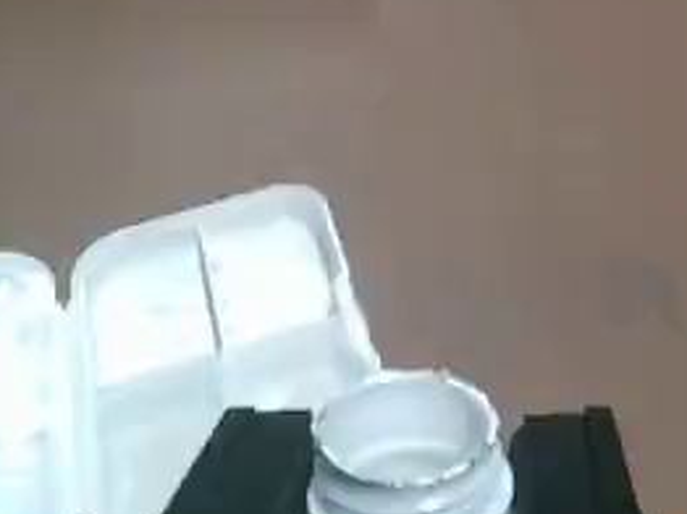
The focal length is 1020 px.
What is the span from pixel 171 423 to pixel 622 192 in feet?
0.552

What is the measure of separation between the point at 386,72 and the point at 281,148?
0.056 meters

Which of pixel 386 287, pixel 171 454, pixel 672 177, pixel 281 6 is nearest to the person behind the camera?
pixel 171 454

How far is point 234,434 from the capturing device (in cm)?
14.1

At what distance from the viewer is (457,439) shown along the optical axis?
0.130 meters

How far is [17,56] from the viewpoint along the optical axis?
39.0 cm

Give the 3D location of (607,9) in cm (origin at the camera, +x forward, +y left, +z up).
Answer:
(40.9, -11.0, 10.4)

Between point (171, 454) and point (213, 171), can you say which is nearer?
point (171, 454)

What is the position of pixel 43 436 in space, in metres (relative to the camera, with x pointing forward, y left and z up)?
(0.270, 0.073, -0.044)

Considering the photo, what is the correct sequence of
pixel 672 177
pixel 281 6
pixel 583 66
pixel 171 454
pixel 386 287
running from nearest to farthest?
1. pixel 171 454
2. pixel 386 287
3. pixel 672 177
4. pixel 583 66
5. pixel 281 6

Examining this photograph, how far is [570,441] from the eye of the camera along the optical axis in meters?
0.137

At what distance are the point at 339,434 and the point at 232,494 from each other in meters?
0.015

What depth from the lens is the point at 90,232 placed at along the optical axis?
333mm

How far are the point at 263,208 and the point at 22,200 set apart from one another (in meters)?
0.086

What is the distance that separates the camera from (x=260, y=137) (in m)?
0.360

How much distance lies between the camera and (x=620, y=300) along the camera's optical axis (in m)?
0.310

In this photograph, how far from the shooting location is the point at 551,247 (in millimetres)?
325

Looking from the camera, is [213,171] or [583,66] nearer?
[213,171]

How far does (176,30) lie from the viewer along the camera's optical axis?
400mm

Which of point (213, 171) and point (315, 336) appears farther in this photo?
point (213, 171)

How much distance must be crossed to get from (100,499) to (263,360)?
0.050 metres

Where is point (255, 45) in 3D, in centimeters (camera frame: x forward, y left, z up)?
(39.3, 3.3, 8.2)

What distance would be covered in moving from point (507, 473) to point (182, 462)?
14.2 centimetres
